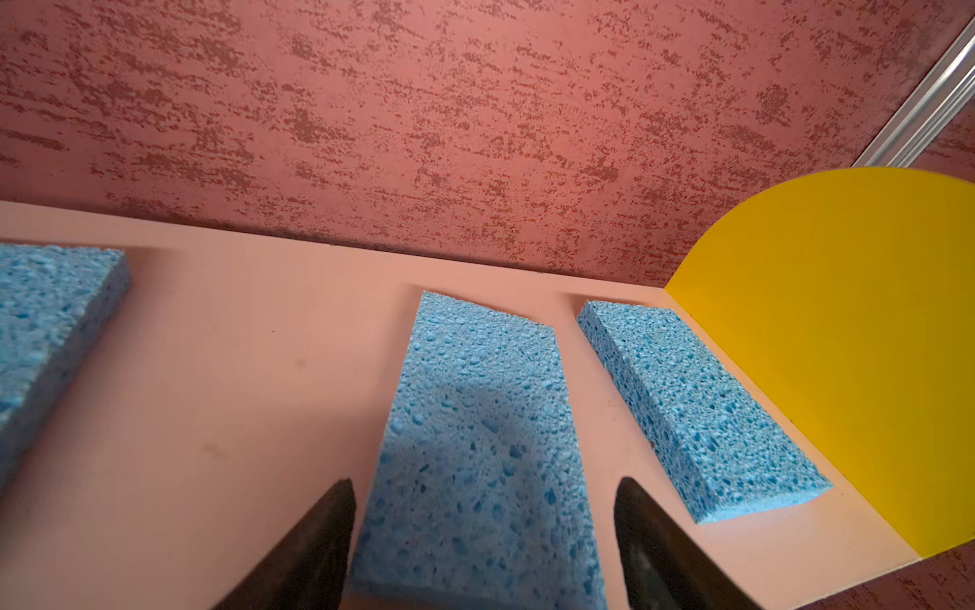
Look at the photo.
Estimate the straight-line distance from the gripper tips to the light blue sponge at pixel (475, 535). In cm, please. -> 1.2 cm
